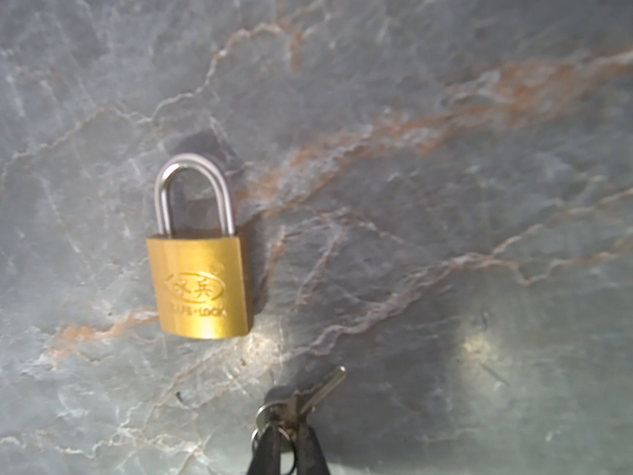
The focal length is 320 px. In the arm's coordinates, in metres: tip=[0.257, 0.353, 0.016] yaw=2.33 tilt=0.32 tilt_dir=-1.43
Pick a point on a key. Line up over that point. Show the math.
Key: pixel (314, 393)
Where the gripper would land: (287, 434)
Error right in the picture ≈ 0.008 m
Error up in the picture ≈ 0.016 m
Picture right, in the arm's axes = (cos(yaw), sin(yaw)) = (cos(2.33), sin(2.33)) = (-0.688, 0.725)
Picture up, in the arm's axes = (-sin(yaw), cos(yaw)) = (-0.725, -0.688)
Move = error right * picture right + error up * picture up = 0.008 * (-0.688, 0.725) + 0.016 * (-0.725, -0.688) = (-0.017, -0.005) m
Target = tip + move = (0.257, 0.353) + (-0.017, -0.005) = (0.240, 0.348) m
Distance to move = sqrt((-0.017)^2 + (-0.005)^2) = 0.018 m
Lined up already (within 0.02 m)? 0.018 < 0.02, so yes
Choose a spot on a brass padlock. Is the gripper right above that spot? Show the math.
Brass padlock: pixel (199, 288)
Where the gripper would land: (287, 434)
Error right in the picture ≈ -0.019 m
Error up in the picture ≈ 0.047 m
Picture right, in the arm's axes = (cos(yaw), sin(yaw)) = (cos(2.33), sin(2.33)) = (-0.688, 0.725)
Picture up, in the arm's axes = (-sin(yaw), cos(yaw)) = (-0.725, -0.688)
Move = error right * picture right + error up * picture up = -0.019 * (-0.688, 0.725) + 0.047 * (-0.725, -0.688) = (-0.021, -0.046) m
Target = tip + move = (0.257, 0.353) + (-0.021, -0.046) = (0.236, 0.307) m
Distance to move = sqrt((-0.021)^2 + (-0.046)^2) = 0.051 m
Lined up (within 0.02 m)? 0.051 >= 0.02, so no
